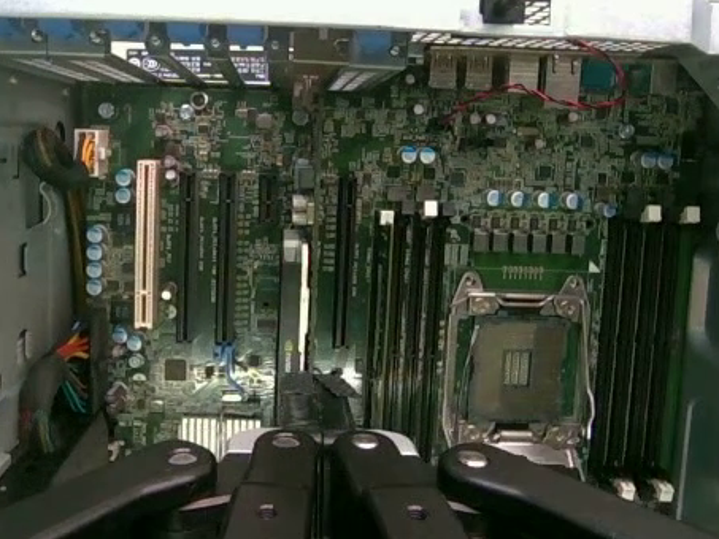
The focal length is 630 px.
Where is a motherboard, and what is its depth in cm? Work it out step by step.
Position in the image: (407, 238)
Edges: (86, 240), (673, 266)
Span in the image = sqrt((673 - 86)^2 + (266 - 240)^2) = 588 px
Actual span: about 30.7 cm
Distance from the camera = focal length * actual span / span in the image = 630 * 30.7 / 588 = 32.9 cm
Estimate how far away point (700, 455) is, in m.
0.321
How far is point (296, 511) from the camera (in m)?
0.084
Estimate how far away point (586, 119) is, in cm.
32.4
